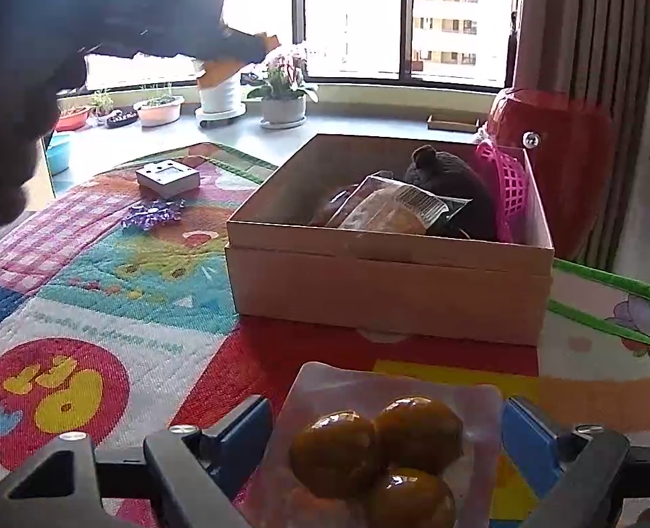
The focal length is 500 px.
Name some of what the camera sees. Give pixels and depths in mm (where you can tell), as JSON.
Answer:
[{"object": "dark plush toy", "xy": [449, 176], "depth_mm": 362}, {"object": "play mat", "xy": [111, 317], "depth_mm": 344}, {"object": "pink mesh basket", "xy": [506, 189]}, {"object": "cardboard box", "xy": [389, 263], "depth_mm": 292}, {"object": "wrapped bread packet", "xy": [389, 213], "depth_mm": 336}, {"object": "small white gadget", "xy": [169, 179], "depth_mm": 532}]

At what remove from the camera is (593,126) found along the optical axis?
31.36 inches

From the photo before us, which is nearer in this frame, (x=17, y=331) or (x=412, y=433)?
(x=412, y=433)

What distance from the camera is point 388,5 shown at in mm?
2777

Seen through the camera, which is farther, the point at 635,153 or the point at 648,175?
the point at 635,153

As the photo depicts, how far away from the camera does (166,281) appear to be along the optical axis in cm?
38.2

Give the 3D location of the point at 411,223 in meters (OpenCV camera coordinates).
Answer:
(0.057, -0.027, 0.328)

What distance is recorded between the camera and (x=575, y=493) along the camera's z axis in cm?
6.5

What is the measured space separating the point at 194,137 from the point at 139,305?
8.623 ft

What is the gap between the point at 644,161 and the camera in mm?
908

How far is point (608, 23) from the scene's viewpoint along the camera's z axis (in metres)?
0.92

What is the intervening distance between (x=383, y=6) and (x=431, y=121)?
0.81 metres

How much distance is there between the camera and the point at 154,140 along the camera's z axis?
2850mm

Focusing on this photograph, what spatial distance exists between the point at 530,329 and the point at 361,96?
289.4cm

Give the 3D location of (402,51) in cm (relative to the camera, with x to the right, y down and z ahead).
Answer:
(45.1, -131.4, 288.5)

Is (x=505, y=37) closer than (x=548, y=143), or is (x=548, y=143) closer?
(x=548, y=143)

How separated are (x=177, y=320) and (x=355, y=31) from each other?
3.00 meters

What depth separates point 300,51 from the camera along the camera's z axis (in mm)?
2859
